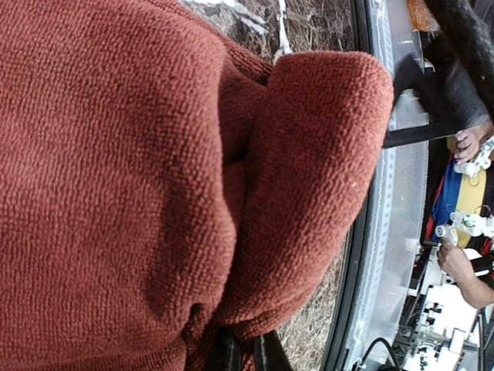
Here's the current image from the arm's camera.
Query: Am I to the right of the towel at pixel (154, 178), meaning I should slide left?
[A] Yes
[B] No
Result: [A]
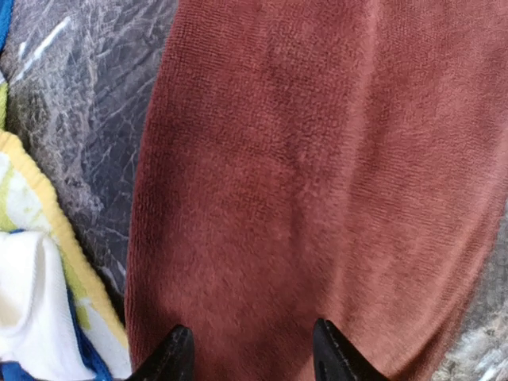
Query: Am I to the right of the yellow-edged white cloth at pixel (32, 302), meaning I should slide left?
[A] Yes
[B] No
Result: [A]
